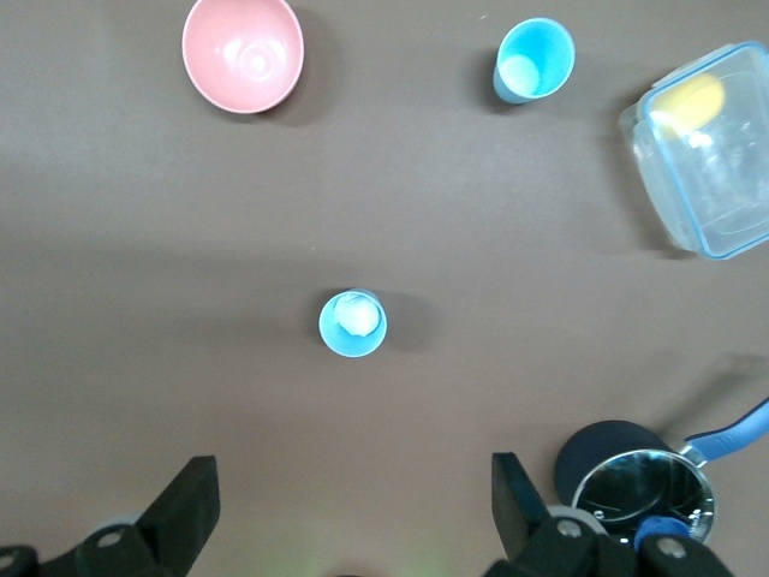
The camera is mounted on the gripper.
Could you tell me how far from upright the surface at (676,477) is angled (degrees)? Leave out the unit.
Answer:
60
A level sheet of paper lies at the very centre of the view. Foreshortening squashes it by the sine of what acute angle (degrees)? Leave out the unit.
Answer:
79
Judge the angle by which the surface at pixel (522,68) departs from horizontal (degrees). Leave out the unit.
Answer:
1
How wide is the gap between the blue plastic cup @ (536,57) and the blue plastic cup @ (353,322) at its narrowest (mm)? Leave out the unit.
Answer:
272
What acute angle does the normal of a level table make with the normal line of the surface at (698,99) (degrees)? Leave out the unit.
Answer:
8
